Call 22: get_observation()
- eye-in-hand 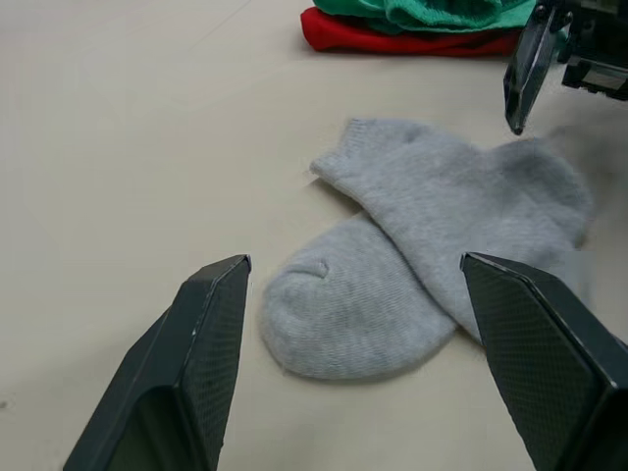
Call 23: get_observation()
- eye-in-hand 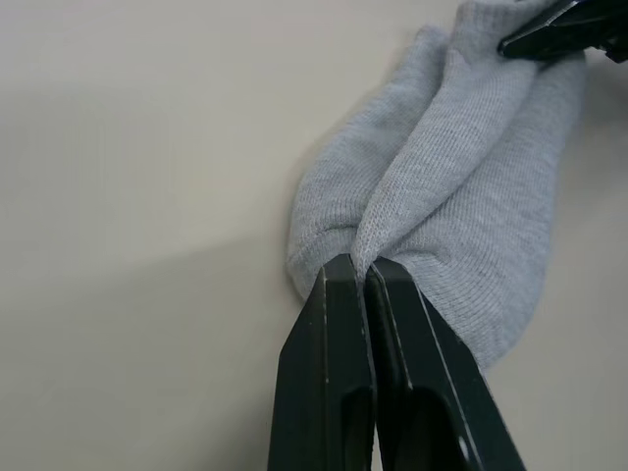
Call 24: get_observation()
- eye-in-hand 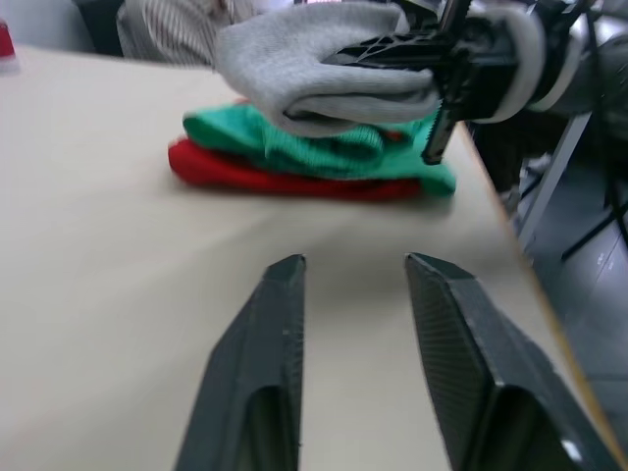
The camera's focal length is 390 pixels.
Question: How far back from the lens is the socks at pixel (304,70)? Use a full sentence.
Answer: Seen from the camera, the socks at pixel (304,70) lie at a depth of 18.1 cm.

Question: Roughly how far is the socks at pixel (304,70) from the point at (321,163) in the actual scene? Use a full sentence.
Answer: The real-world distance between the socks at pixel (304,70) and the point at (321,163) is approximately 12.0 cm.

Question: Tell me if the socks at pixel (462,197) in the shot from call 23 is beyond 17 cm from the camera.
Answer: nope

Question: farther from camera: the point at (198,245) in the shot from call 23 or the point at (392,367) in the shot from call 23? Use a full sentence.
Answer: Looking at the point at (198,245) in the shot from call 23 and the point at (392,367) in the shot from call 23, the one further back is the point at (198,245) in the shot from call 23.

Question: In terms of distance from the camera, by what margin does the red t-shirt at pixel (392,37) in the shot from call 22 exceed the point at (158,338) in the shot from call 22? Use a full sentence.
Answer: Depth-wise, the red t-shirt at pixel (392,37) in the shot from call 22 exceeds the point at (158,338) in the shot from call 22 by 30.2 cm.

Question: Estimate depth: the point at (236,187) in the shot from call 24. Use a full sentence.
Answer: The depth of the point at (236,187) in the shot from call 24 is 32.6 cm.

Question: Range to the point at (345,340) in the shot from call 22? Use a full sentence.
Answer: As far as I can tell, the point at (345,340) in the shot from call 22 is 16.6 cm from the camera.

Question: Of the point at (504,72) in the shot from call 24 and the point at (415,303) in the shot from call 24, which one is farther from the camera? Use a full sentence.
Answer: Ranking the point at (415,303) in the shot from call 24 and the point at (504,72) in the shot from call 24 by depth, the farther comes out as the point at (504,72) in the shot from call 24.

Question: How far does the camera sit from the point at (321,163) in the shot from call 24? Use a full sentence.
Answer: The depth of the point at (321,163) in the shot from call 24 is 29.8 cm.

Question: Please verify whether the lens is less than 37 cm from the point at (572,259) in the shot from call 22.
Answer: yep

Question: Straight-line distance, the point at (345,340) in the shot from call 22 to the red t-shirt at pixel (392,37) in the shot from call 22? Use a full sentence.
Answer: The segment joining the point at (345,340) in the shot from call 22 and the red t-shirt at pixel (392,37) in the shot from call 22 has a length of 31.3 cm.

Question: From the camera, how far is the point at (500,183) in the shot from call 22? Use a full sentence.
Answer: The distance from the camera to the point at (500,183) in the shot from call 22 comes out to 22.7 cm.

